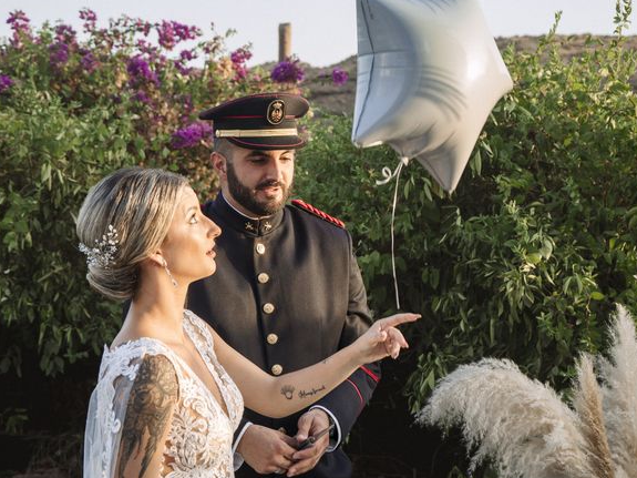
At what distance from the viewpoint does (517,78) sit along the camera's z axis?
13.6 feet

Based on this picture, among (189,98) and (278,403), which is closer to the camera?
(278,403)

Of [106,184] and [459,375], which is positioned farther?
[106,184]

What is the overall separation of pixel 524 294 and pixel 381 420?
1084 millimetres

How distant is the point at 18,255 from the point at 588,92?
2.80 m

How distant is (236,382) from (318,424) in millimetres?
326

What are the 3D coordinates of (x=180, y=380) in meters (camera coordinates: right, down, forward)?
(-0.30, 0.30, 2.15)

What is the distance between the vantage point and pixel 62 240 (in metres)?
5.00

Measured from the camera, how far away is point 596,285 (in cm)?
360

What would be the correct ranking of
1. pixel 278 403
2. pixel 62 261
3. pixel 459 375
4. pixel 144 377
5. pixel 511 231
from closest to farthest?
1. pixel 459 375
2. pixel 144 377
3. pixel 278 403
4. pixel 511 231
5. pixel 62 261

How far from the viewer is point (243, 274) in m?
3.21

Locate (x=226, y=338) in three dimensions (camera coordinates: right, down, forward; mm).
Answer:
(-281, 305, 3083)

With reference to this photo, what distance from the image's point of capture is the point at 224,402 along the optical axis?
2.43m

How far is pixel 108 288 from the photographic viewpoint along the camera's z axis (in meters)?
2.27

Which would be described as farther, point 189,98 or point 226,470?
point 189,98

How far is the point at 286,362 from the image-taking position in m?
3.13

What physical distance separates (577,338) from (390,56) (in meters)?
1.71

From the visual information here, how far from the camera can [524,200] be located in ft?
12.9

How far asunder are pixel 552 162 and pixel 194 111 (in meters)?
3.26

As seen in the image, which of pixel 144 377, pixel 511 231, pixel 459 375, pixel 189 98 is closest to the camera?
pixel 459 375

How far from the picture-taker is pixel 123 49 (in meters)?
7.39

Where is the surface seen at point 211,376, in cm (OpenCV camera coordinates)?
(-26, 33, 245)

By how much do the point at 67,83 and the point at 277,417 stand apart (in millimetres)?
5134
